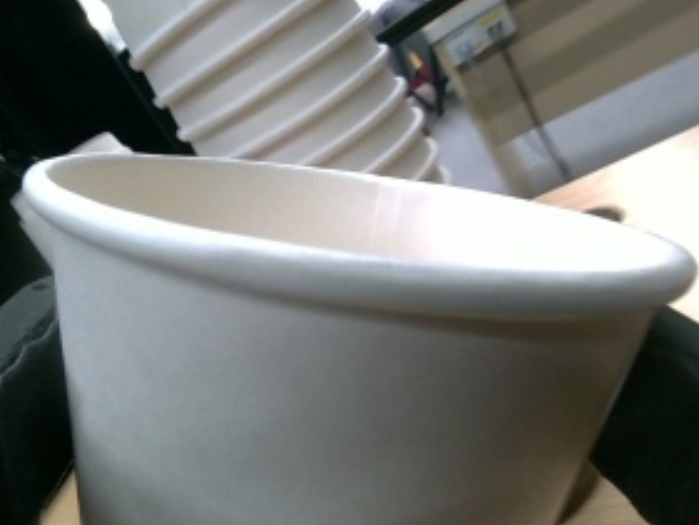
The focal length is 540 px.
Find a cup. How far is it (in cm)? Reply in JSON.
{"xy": [334, 389], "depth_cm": 4.9}
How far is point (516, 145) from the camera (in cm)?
167.0
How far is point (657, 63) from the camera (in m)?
1.364
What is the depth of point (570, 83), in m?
1.432
